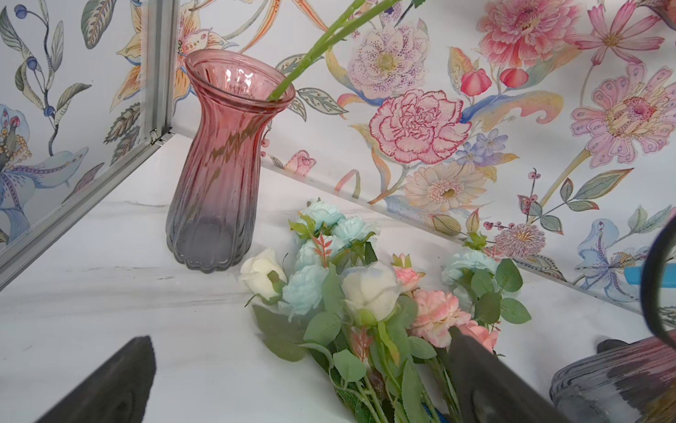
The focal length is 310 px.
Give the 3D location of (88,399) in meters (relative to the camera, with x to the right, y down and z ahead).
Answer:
(-0.056, 0.039, 0.067)

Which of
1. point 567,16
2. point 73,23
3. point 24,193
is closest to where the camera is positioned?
point 73,23

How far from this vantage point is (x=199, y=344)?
0.980 ft

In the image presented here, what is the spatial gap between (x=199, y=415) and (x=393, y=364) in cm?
17.6

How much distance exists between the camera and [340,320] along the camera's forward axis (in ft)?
1.02

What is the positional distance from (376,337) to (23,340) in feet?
1.02

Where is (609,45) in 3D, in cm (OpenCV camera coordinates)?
(37.0, -21.6, 44.9)

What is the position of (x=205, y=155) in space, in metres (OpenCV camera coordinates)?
(-0.128, -0.051, 0.278)

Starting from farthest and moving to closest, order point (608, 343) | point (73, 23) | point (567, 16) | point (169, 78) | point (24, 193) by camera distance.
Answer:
point (608, 343) → point (169, 78) → point (567, 16) → point (24, 193) → point (73, 23)

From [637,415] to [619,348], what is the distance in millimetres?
59

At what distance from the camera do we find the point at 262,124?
265mm

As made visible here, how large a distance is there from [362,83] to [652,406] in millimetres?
475

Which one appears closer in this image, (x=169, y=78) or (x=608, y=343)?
(x=169, y=78)

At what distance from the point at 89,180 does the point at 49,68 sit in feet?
0.57

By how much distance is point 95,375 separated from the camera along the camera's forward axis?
0.239 ft

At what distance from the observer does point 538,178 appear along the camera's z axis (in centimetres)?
57.0

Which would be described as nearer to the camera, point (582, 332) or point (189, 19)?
point (189, 19)

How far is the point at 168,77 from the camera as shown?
1.583 feet

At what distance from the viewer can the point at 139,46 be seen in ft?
1.39

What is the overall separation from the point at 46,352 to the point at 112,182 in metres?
0.23

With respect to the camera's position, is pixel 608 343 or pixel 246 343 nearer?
pixel 246 343

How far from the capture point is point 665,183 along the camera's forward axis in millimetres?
565

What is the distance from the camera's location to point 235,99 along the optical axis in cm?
23.0
